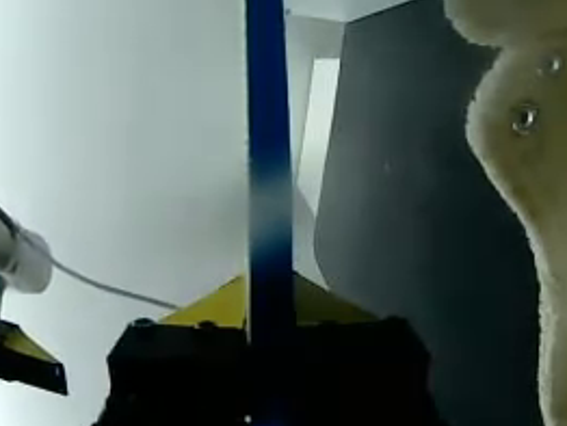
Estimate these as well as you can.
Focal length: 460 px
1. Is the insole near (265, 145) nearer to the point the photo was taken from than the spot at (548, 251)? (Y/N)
Y
